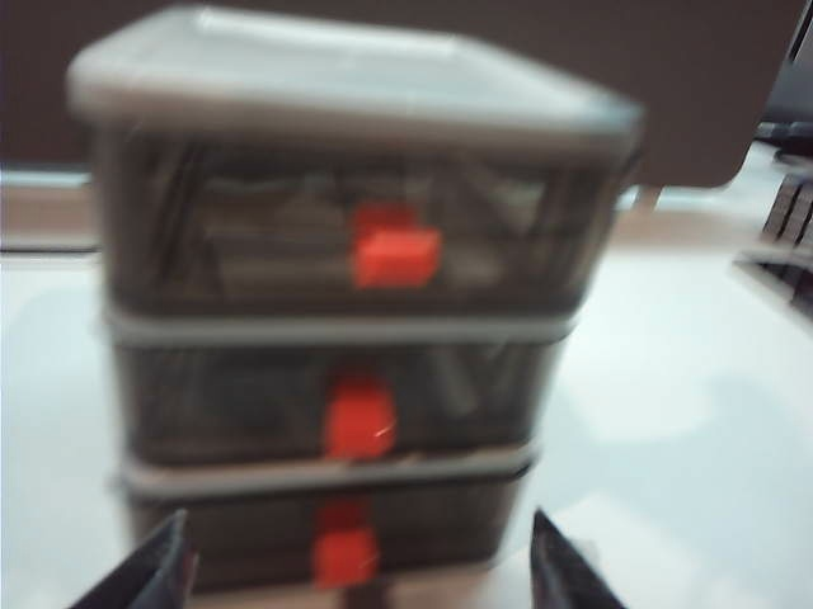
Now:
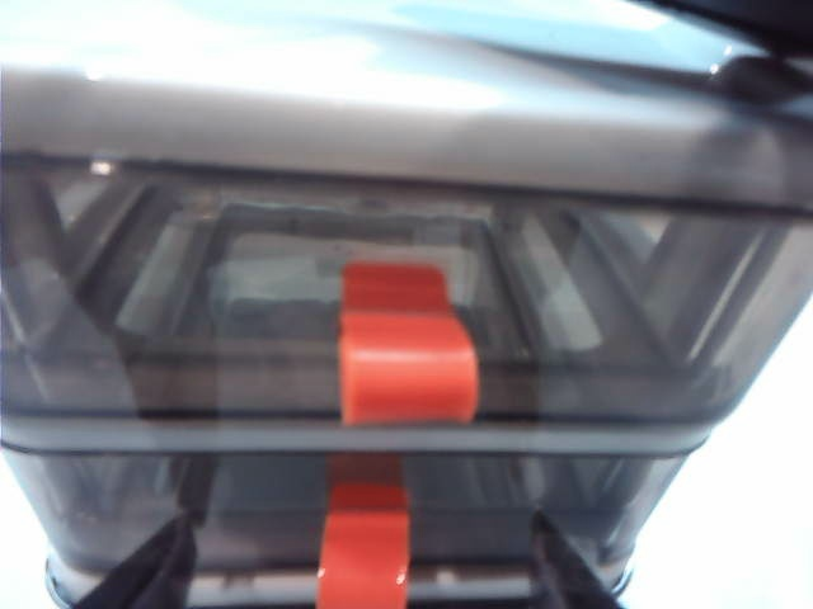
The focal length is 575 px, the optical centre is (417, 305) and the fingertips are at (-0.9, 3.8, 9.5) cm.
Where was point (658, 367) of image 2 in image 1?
[539, 284]
